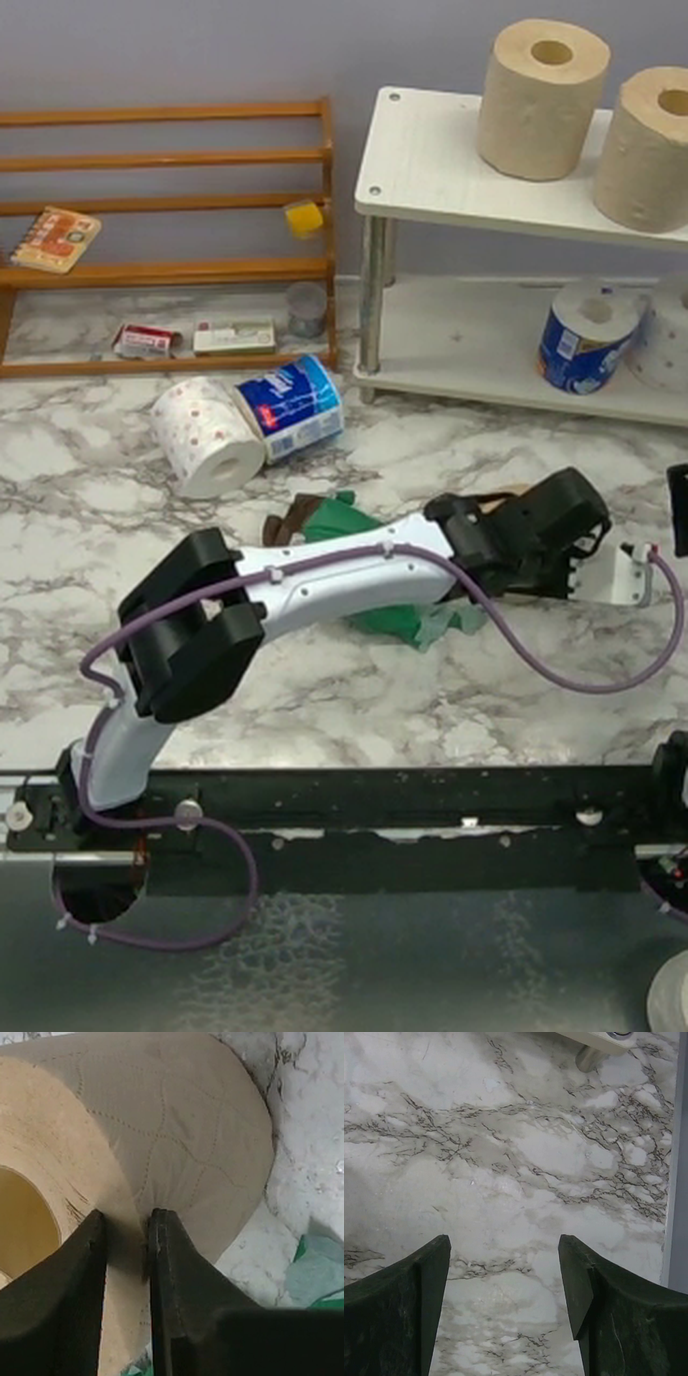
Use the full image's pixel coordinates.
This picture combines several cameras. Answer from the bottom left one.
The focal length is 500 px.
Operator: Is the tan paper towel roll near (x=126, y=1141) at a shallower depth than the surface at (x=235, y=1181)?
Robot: yes
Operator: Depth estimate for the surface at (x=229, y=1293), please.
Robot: Estimated at 3.4 inches.
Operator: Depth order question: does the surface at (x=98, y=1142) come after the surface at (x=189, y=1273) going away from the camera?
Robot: yes
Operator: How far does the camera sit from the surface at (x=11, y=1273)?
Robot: Somewhere near 6.8 inches.
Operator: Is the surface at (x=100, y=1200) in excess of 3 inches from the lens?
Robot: yes
